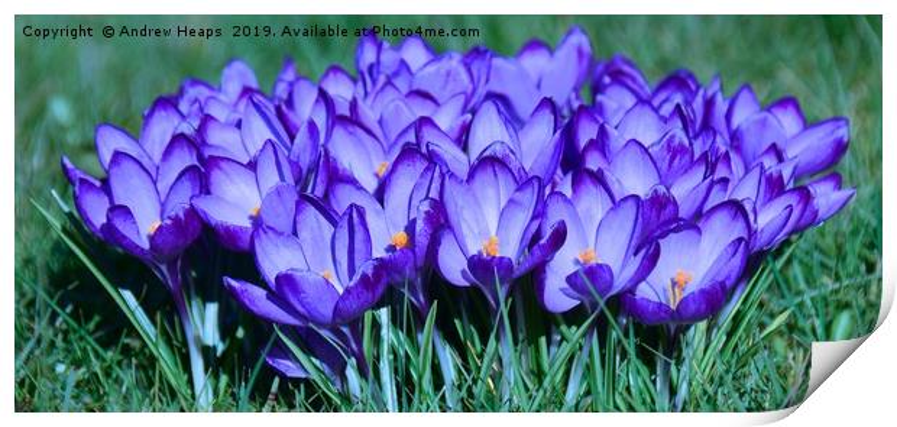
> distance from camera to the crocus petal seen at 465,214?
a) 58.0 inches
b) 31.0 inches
b) 31.0 inches
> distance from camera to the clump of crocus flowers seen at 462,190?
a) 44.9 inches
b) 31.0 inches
b) 31.0 inches
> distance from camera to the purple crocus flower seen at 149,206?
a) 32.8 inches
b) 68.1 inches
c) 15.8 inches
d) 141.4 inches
a) 32.8 inches
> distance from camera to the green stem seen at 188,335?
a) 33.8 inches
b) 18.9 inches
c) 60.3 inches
a) 33.8 inches
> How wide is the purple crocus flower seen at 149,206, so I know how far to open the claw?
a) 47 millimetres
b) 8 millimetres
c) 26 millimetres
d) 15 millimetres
a) 47 millimetres
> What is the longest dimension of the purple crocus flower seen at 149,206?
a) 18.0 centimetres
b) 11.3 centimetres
b) 11.3 centimetres
